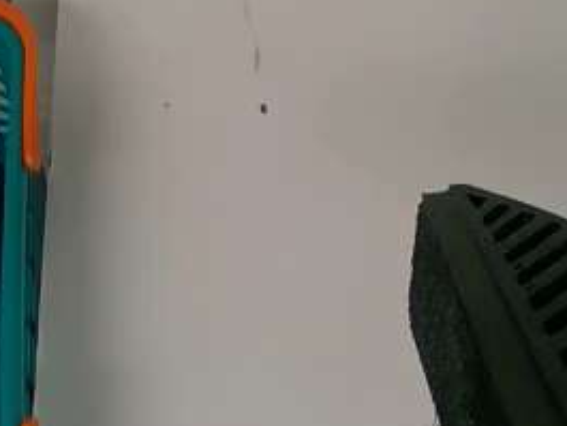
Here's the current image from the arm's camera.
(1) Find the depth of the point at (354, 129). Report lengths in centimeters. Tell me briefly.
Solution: 49.3 centimeters, roughly.
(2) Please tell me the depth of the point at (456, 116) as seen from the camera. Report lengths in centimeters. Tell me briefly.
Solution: Maybe 49.8 centimeters.
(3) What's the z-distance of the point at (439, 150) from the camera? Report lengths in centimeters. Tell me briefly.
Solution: Looks like 48.9 centimeters.
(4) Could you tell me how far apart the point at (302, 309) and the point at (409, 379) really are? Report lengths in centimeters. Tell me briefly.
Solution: They're about 6.5 centimeters apart.
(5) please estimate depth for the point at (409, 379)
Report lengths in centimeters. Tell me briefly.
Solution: It's roughly 44.1 centimeters from the lens.
